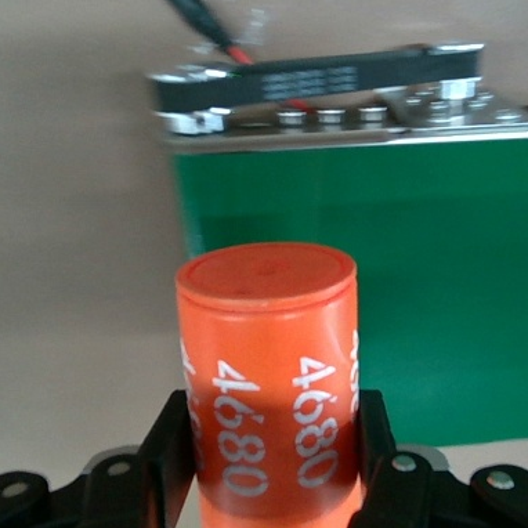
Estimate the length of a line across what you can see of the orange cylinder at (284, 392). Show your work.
Real size ≈ 4.4 cm
Opposite edges: (187, 397), (358, 389)
Size in pixels = √((358 - 187)² + (397 - 389)²) = 171 px
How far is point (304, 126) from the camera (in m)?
0.192
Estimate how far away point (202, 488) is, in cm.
14.3
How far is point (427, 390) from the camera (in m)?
0.233
